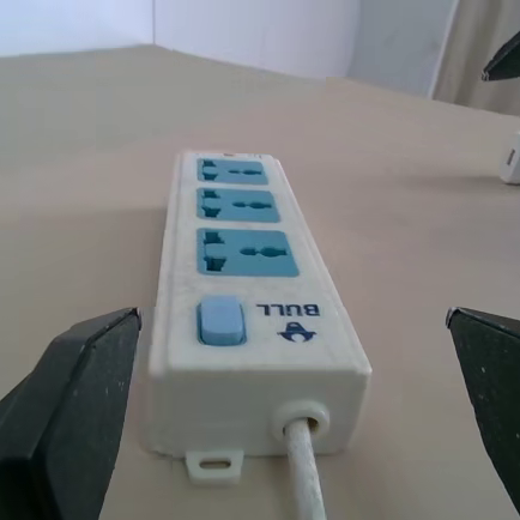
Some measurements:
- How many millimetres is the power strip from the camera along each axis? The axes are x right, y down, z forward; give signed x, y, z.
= (1, 3, 140)
